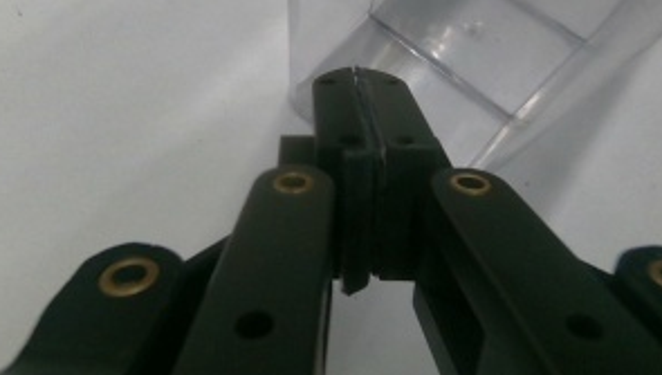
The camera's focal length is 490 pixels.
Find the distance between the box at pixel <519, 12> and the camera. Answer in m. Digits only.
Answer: 0.160
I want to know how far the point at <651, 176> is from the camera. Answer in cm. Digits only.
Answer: 14.5
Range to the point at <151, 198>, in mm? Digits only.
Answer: 132
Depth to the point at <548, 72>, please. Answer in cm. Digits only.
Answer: 15.4
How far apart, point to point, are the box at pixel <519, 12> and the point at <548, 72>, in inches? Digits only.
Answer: 0.9
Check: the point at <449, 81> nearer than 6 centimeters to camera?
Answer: Nope
